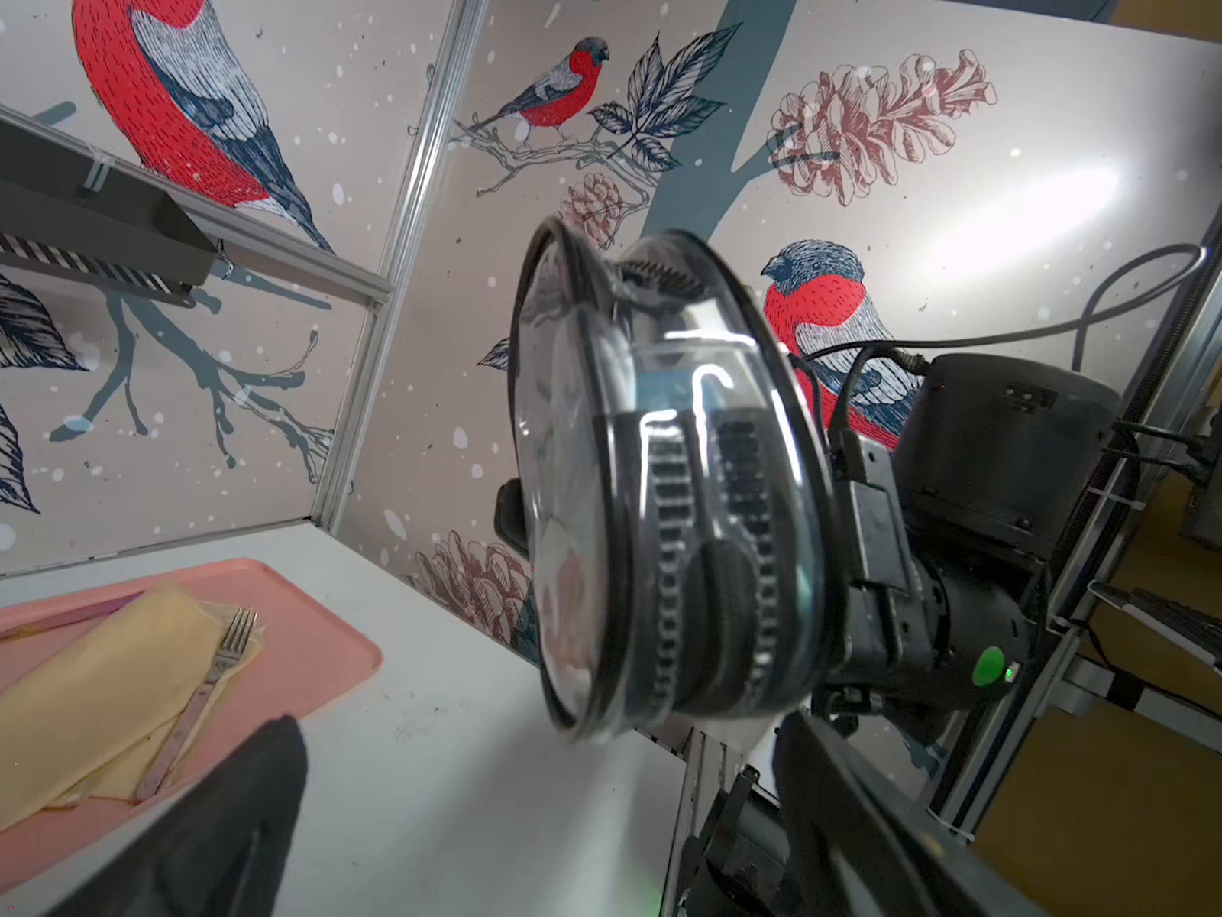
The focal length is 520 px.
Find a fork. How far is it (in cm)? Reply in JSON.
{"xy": [238, 635], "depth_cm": 56.3}
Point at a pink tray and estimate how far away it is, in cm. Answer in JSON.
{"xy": [315, 660], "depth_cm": 59.4}
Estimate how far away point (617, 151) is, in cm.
76.5
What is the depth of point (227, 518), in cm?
82.0
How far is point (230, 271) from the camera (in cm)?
69.3
